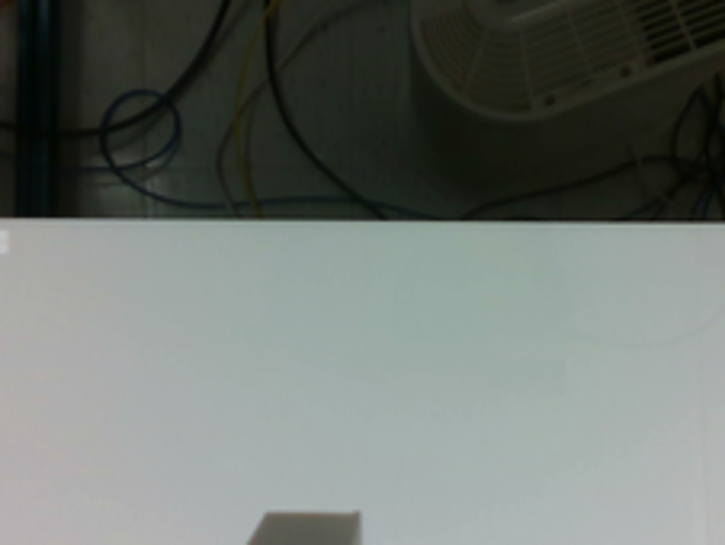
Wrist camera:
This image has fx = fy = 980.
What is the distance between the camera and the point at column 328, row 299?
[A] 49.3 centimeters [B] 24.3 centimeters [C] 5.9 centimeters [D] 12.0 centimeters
A
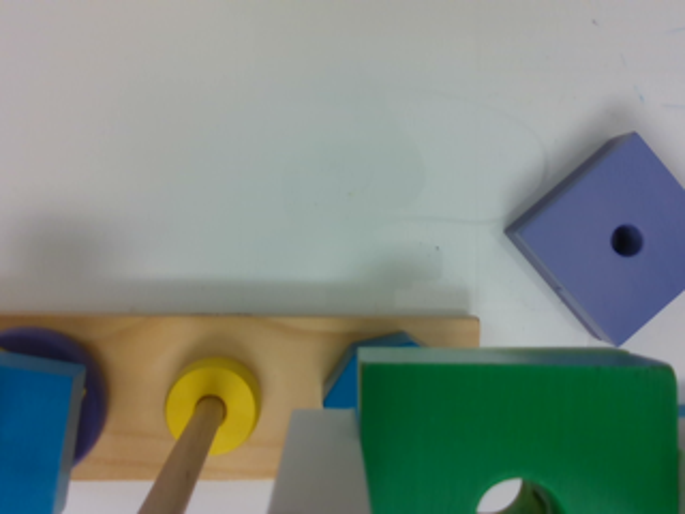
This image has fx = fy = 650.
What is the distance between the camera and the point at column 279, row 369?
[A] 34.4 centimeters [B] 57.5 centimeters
A
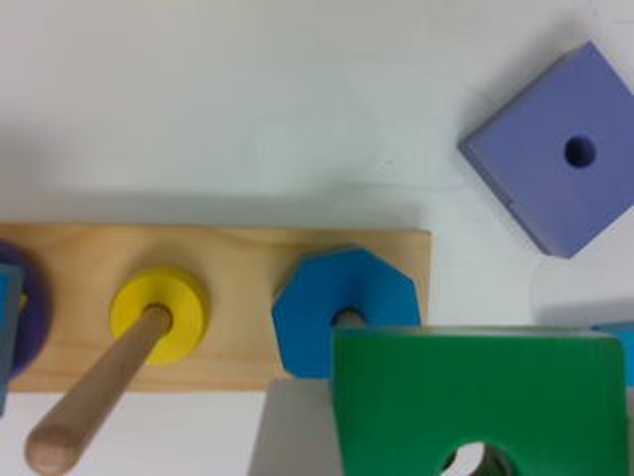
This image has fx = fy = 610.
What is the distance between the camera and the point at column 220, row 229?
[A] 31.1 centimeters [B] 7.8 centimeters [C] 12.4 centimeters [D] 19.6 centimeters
A
